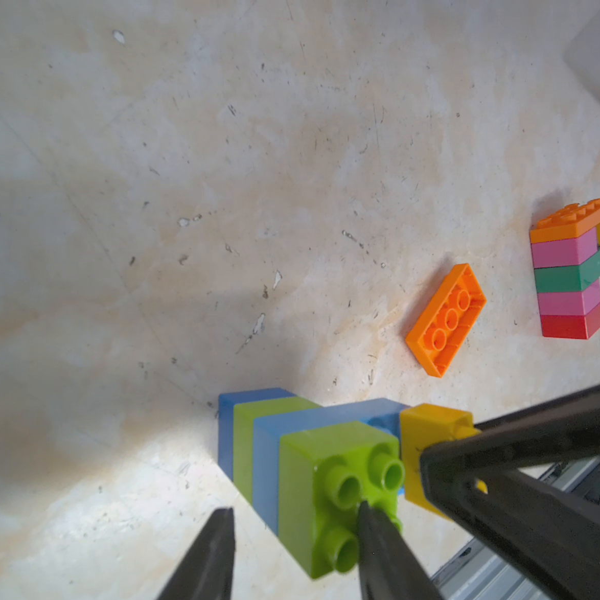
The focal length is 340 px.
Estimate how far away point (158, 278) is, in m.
0.136
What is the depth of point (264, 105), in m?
0.154
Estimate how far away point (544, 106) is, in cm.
27.2
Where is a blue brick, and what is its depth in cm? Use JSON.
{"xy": [232, 399], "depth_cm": 14.1}
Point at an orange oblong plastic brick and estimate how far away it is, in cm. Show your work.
Pixel: (436, 337)
Edges: (420, 363), (474, 276)
Size in the image = √((474 − 420)² + (363 − 276)²) = 102 px
True size ≈ 6.6 cm
Depth = focal length × true size ÷ size in the image = 340 × 6.6 ÷ 102 = 22.0 cm
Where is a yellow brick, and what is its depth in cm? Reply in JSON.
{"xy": [433, 424], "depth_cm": 11.0}
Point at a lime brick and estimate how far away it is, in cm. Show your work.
Pixel: (341, 467)
Edges: (278, 499), (396, 501)
Size in the image = √((396 − 278)² + (501 − 499)²) = 118 px
True size ≈ 3.2 cm
Depth = focal length × true size ÷ size in the image = 340 × 3.2 ÷ 118 = 9.2 cm
